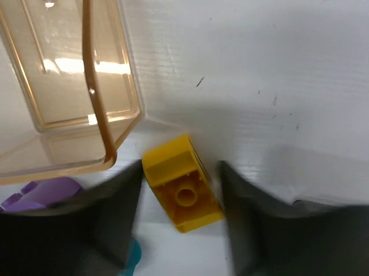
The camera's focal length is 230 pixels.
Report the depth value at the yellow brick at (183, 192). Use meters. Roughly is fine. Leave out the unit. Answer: 0.14
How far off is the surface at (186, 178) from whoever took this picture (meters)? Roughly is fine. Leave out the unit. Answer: 0.13
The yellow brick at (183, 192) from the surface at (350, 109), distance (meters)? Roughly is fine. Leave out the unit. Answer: 0.11
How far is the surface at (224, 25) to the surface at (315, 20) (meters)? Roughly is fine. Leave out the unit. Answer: 0.05
